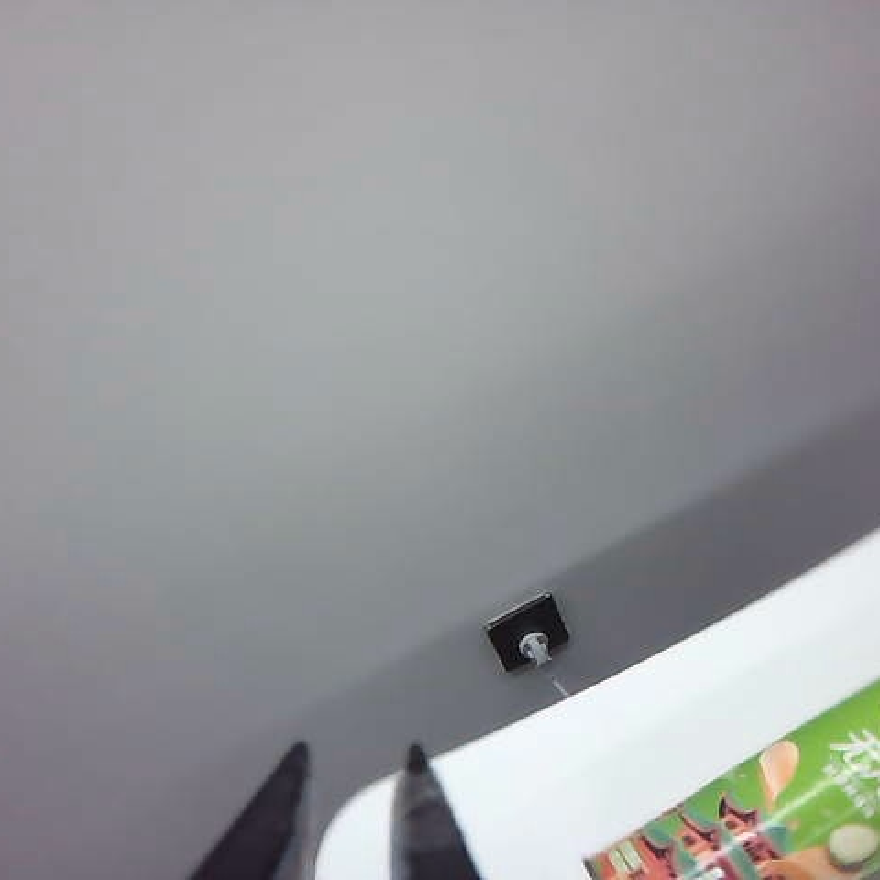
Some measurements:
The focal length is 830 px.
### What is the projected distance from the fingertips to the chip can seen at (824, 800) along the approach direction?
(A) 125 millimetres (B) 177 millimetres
(B) 177 millimetres

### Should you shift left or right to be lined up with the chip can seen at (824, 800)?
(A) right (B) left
(A) right

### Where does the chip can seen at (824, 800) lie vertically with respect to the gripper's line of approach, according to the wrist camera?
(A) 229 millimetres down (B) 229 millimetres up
(A) 229 millimetres down

